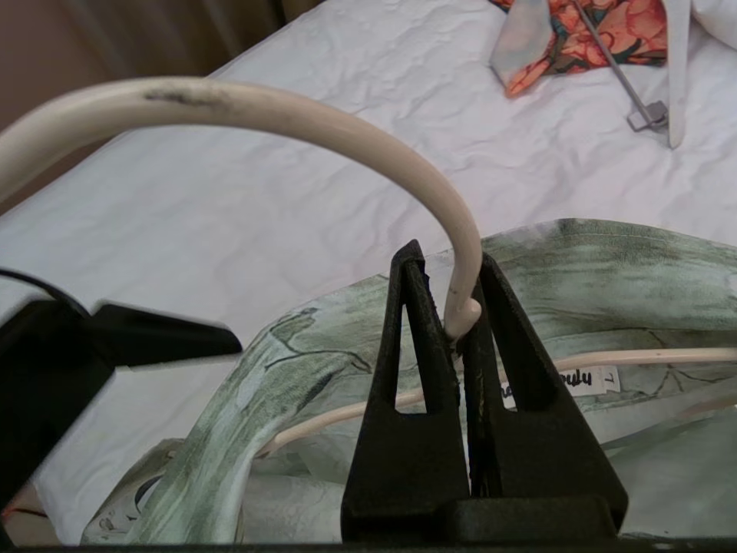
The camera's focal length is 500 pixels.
<question>How far away does point (263, 193) sit from the point where this was shot? Round it.</question>
<answer>around 72 centimeters</answer>
<question>quick check: point (532, 157) or point (4, 72) closer to cam?</question>
<answer>point (532, 157)</answer>
<question>How far is point (119, 252) from me, looking through this camera? Round it.</question>
<answer>around 72 centimeters</answer>
<question>Could you estimate how far point (283, 178) is from the camera? Round it.</question>
<answer>around 73 centimeters</answer>
<question>How much distance lies between point (119, 252) and point (532, 157), point to point? Round it.</question>
<answer>around 59 centimeters</answer>
